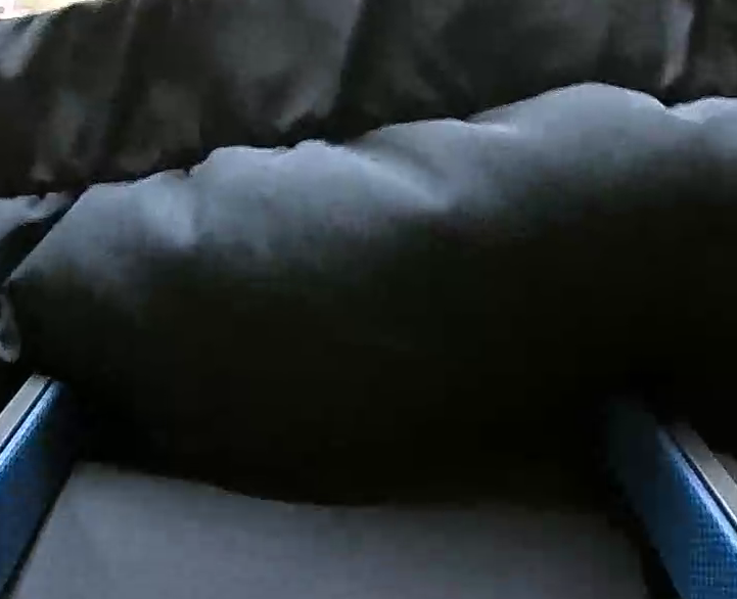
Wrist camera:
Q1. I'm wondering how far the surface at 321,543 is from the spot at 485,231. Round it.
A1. 6 centimeters

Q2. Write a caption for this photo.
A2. A puffy black fabric item lies beyond a grey surface flanked by two blue pieces.

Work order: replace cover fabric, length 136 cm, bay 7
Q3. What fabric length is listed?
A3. 136 cm

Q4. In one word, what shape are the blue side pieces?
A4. rectangular

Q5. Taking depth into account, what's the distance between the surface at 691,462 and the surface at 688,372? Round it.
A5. 2 centimeters

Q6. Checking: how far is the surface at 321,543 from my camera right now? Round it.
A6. 10 centimeters

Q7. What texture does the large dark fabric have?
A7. smooth with soft wrinkles

